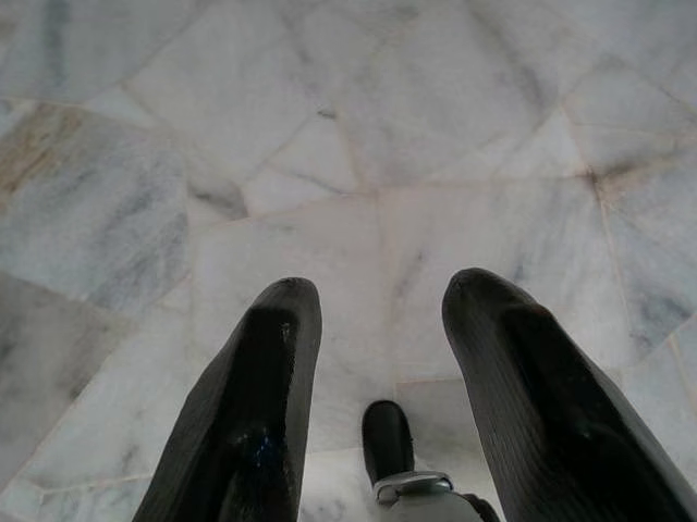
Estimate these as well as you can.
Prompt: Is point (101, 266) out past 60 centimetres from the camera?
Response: yes

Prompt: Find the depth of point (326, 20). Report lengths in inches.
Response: The camera is 34.5 inches from point (326, 20).

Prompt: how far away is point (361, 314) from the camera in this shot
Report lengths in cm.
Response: Estimated at 72.6 centimetres.

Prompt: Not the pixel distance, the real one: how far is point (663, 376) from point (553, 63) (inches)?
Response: Close to 23.3 inches.

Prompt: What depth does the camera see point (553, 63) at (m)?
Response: It's 0.842 metres away.

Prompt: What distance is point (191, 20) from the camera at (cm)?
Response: 88.8 centimetres or so.

